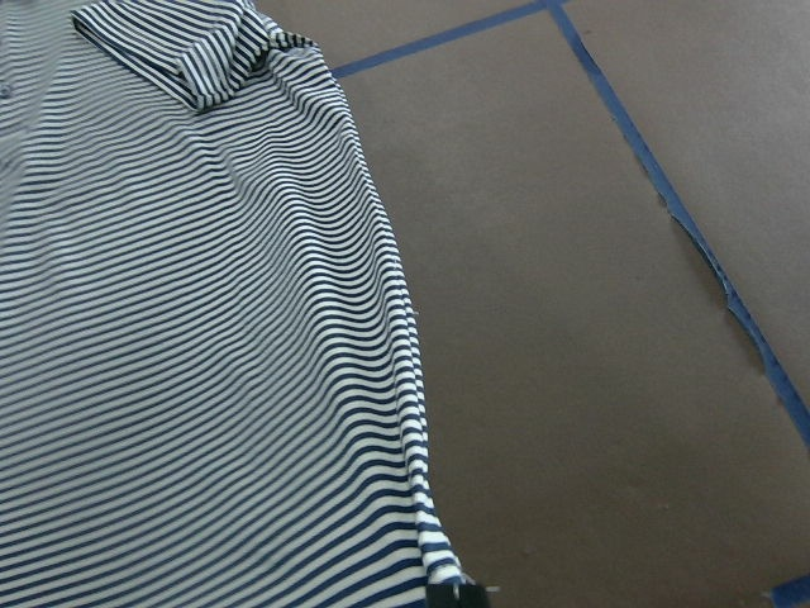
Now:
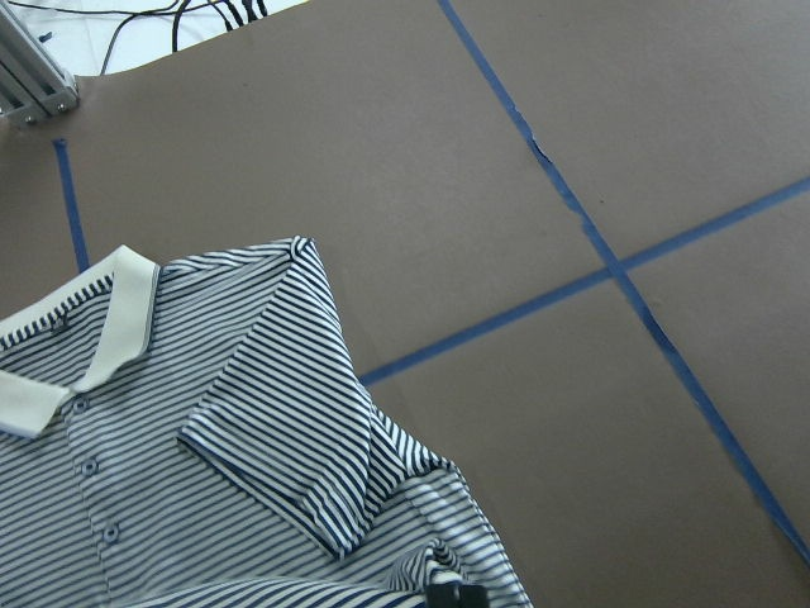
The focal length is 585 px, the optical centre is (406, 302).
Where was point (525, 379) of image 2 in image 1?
[444, 93]
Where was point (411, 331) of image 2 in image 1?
[335, 50]
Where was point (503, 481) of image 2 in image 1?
[408, 180]
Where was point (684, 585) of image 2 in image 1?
[576, 272]
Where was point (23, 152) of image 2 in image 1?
out of view
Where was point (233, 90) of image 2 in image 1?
out of view
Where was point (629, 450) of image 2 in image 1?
[540, 156]
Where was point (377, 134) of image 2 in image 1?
out of view
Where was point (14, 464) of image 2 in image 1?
out of view
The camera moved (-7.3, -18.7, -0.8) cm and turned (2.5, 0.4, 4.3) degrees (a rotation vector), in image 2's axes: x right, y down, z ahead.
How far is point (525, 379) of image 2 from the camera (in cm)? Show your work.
Match in image 1: (444, 93)
Lens distortion: small
Corrected for the turn = (444, 93) rotated by (-2.5, -0.4, -4.3) degrees = (425, 119)
Shift in y = 119 − 379 = -260 px
Pixels from centre = 119 − 302 = -183 px
Depth = (focal length × move down − pixels from centre × move ahead) ÷ shift = (585 × (-18.7) − (-183) × (-0.8)) ÷ (-260) = (-10939.5 − 146.4) ÷ (-260) = -11085.9 ÷ (-260) = 42.6 cm
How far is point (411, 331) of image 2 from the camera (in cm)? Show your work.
Match in image 1: (335, 50)
Lens distortion: small
Corrected for the turn = (335, 50) rotated by (-2.5, -0.4, -4.3) degrees = (315, 86)
Shift in y = 86 − 331 = -245 px
Pixels from centre = 86 − 302 = -216 px
Depth = (focal length × move down − pixels from centre × move ahead) ÷ shift = (585 × (-18.7) − (-216) × (-0.8)) ÷ (-245) = (-10939.5 − 172.8) ÷ (-245) = -11112.3 ÷ (-245) = 45.4 cm
